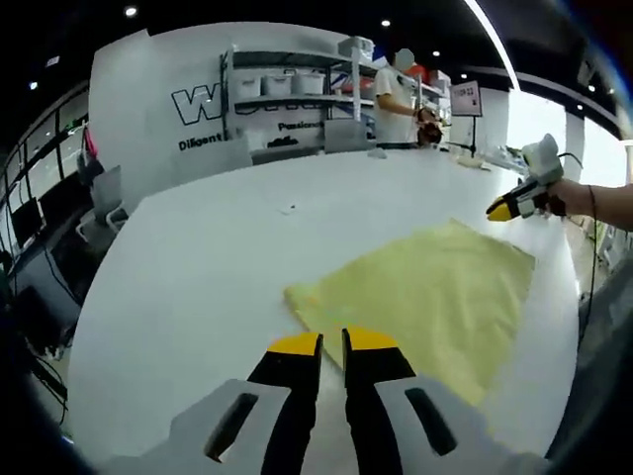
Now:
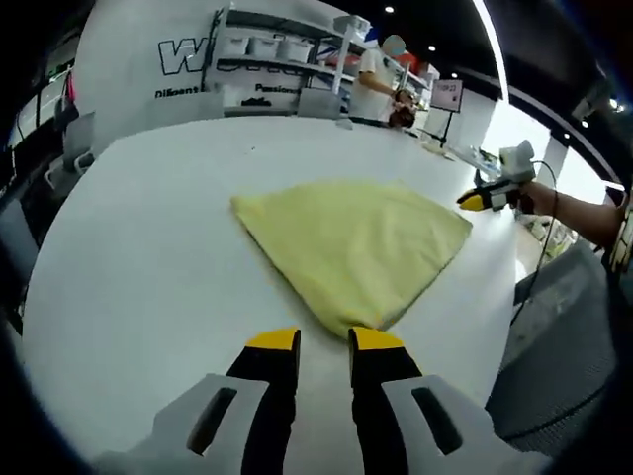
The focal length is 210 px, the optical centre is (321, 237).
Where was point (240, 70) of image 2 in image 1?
[260, 112]
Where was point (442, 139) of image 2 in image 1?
[471, 147]
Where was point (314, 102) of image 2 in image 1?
[339, 134]
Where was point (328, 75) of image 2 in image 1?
[347, 103]
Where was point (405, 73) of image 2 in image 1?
[419, 87]
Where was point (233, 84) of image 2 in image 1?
[256, 126]
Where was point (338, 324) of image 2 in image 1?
hidden
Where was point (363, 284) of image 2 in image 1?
[445, 384]
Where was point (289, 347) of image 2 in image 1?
on the gripper
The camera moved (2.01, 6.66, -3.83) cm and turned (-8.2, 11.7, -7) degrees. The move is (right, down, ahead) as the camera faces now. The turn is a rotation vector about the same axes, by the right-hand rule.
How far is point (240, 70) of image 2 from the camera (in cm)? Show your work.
Same point in image 1: (260, 112)
Lens distortion: too large to triangulate
Depth by eye ≈ 181.2 cm
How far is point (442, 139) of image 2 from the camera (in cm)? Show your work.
Same point in image 1: (471, 147)
Lens distortion: too large to triangulate
Depth by eye ≈ 176.9 cm
